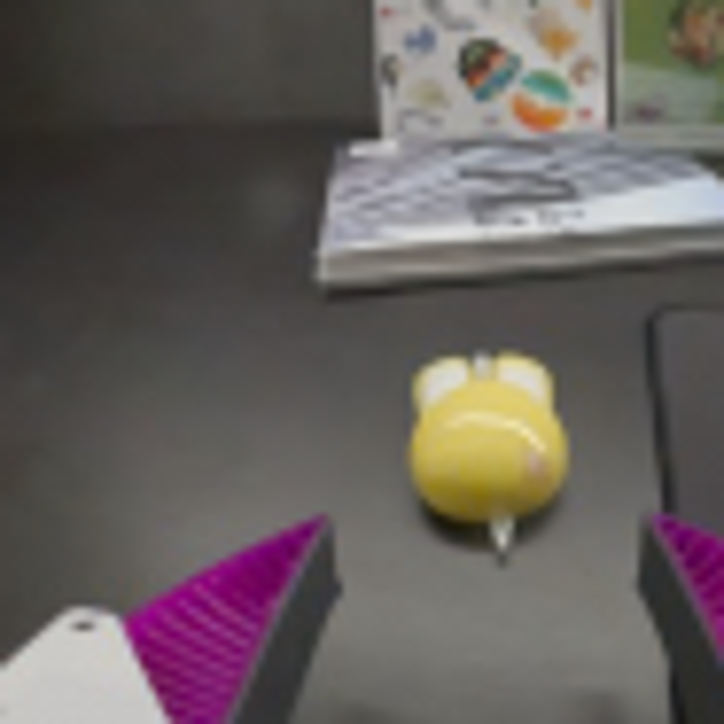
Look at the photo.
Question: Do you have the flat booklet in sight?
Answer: yes

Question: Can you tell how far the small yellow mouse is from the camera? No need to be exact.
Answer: That's 25cm.

